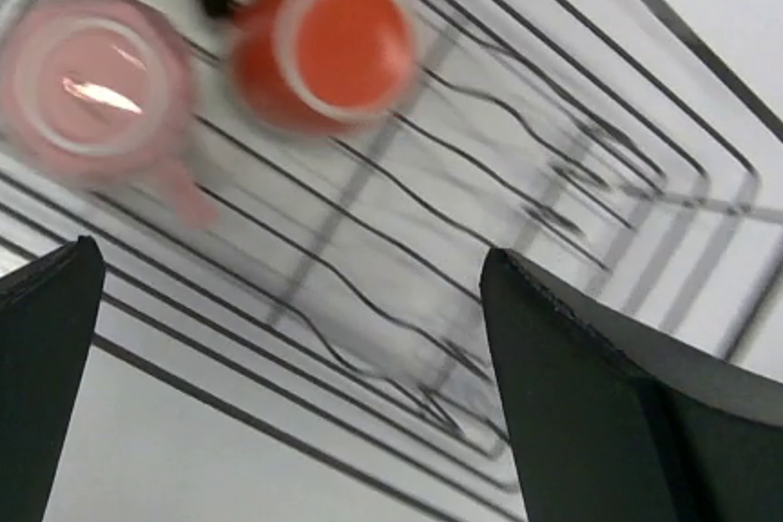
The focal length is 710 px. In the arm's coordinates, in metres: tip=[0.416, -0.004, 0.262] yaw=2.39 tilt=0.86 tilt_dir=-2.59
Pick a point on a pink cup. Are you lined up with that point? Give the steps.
Pink cup: pixel (96, 89)
Spot straight below the gripper: (195, 196)
Error right in the picture: about -0.040 m
Error up in the picture: about 0.041 m
Picture right, in the arm's axes = (cos(yaw), sin(yaw)) = (cos(2.39), sin(2.39)) = (-0.731, 0.683)
Picture up, in the arm's axes = (-sin(yaw), cos(yaw)) = (-0.683, -0.731)
Move = error right * picture right + error up * picture up = -0.040 * (-0.731, 0.683) + 0.041 * (-0.683, -0.731) = (0.001, -0.057) m
Target = tip + move = (0.416, -0.004) + (0.001, -0.057) = (0.417, -0.061) m
Distance to move = sqrt(0.001^2 + (-0.057)^2) = 0.057 m
Lined up (within 0.02 m)? 0.057 >= 0.02, so no
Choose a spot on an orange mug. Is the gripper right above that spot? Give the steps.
Orange mug: pixel (323, 64)
Spot straight below the gripper: (195, 196)
Error right in the picture: about 0.044 m
Error up in the picture: about 0.054 m
Picture right, in the arm's axes = (cos(yaw), sin(yaw)) = (cos(2.39), sin(2.39)) = (-0.731, 0.683)
Picture up, in the arm's axes = (-sin(yaw), cos(yaw)) = (-0.683, -0.731)
Move = error right * picture right + error up * picture up = 0.044 * (-0.731, 0.683) + 0.054 * (-0.683, -0.731) = (-0.069, -0.009) m
Target = tip + move = (0.416, -0.004) + (-0.069, -0.009) = (0.347, -0.013) m
Distance to move = sqrt((-0.069)^2 + (-0.009)^2) = 0.070 m
Lined up (within 0.02 m)? 0.070 >= 0.02, so no
